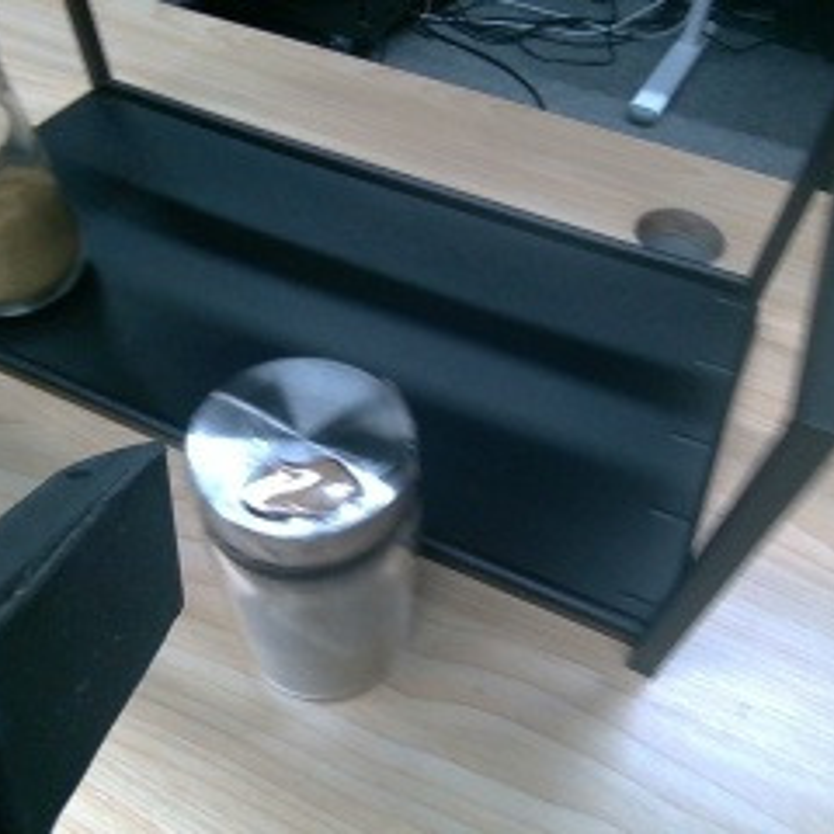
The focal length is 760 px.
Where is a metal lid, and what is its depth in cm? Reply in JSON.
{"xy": [300, 439], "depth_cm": 16.9}
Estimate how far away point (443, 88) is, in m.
0.483
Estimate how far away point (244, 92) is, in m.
0.462
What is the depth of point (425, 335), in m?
0.327
